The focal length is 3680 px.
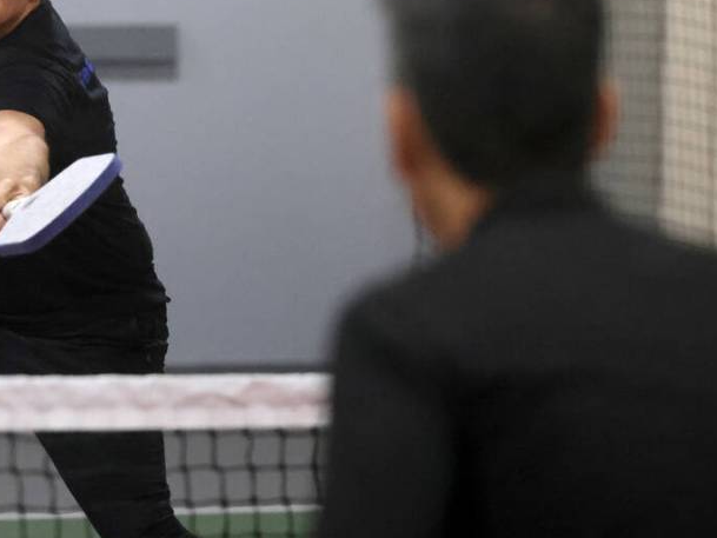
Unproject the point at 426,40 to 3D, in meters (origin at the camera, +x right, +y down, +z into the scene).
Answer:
(0.04, -0.13, 2.07)

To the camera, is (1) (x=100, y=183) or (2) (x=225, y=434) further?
(2) (x=225, y=434)

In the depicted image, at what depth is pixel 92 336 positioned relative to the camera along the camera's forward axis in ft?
19.5

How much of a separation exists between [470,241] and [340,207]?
36.5ft

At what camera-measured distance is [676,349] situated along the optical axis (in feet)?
6.73

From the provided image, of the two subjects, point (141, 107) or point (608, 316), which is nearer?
point (608, 316)

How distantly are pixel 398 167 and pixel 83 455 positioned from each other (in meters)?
3.39

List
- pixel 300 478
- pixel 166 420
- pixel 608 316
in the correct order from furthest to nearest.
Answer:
pixel 300 478, pixel 166 420, pixel 608 316

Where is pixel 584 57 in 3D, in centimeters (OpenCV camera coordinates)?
(13, -12, 207)

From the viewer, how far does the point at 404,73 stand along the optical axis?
2113 mm

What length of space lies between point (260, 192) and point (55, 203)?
8188mm

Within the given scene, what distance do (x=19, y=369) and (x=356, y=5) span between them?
7.36 m

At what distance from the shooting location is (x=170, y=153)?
42.5 ft

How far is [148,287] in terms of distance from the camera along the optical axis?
19.8ft

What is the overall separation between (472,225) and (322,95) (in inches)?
434

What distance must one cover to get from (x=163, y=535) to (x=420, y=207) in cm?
334

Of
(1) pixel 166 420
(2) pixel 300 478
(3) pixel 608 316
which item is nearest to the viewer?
(3) pixel 608 316

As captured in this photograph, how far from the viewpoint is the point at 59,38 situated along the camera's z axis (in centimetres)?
610

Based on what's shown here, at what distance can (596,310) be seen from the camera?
2036 mm

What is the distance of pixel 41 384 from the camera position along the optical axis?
13.7 ft

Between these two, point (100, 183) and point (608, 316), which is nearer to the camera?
point (608, 316)

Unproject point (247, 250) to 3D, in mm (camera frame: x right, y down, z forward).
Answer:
(-395, -67, 13108)

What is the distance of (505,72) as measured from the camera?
2.04 meters
